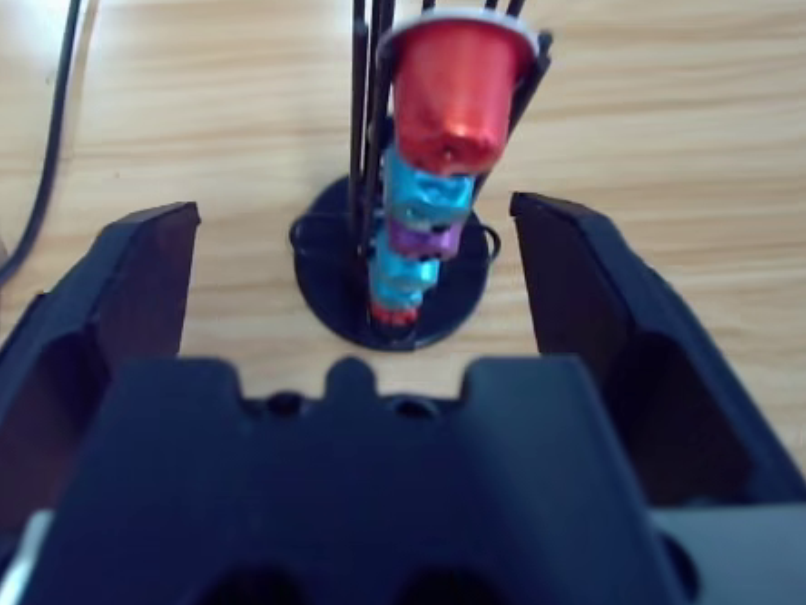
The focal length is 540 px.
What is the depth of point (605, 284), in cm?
8.8
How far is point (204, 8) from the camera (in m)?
0.377
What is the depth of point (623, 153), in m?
0.339
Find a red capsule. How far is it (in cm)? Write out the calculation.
Location: (461, 66)
Edges: (448, 174), (465, 19)
Span in the image = sqrt((465 - 448)^2 + (174 - 19)^2) = 156 px
True span ≈ 3.2 cm
Depth = focal length * true span / span in the image = 540 * 3.2 / 156 = 11.1 cm
